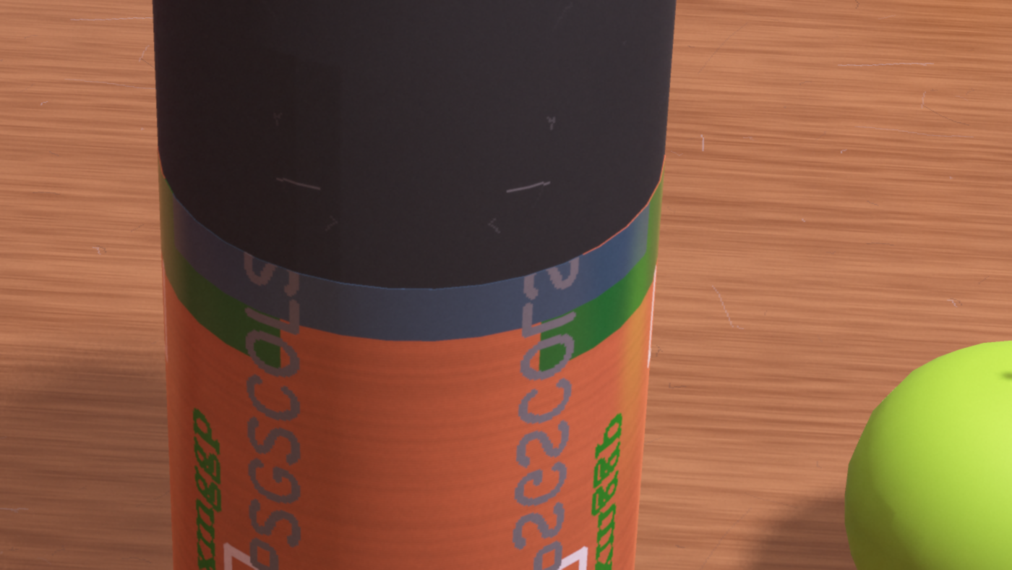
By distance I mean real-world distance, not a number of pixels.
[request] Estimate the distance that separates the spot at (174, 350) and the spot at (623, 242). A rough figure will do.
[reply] 7 centimeters
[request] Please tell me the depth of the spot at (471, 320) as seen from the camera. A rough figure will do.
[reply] 45 centimeters
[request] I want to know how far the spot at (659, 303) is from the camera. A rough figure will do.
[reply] 70 centimeters
